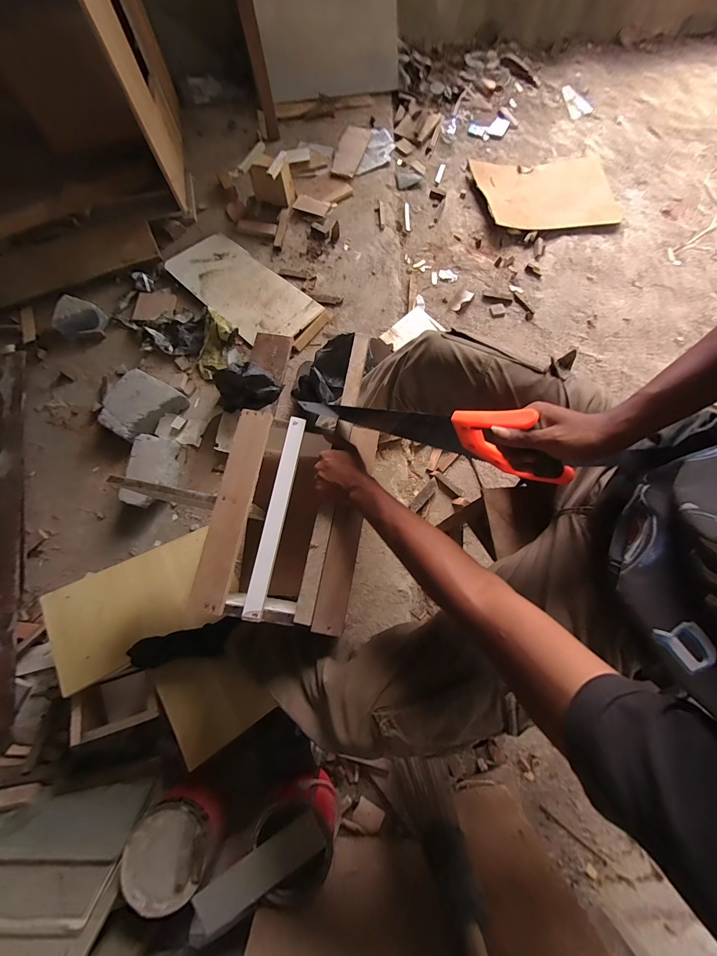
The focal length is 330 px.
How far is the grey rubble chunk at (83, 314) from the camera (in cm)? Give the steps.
Edge pixels: (51, 318), (109, 318)
Physical span: about 18.9 cm
Span in the image = 109 - 51 = 58 px
Distance from the camera = focal length * physical span / span in the image = 330 * 18.9 / 58 = 107.5 cm
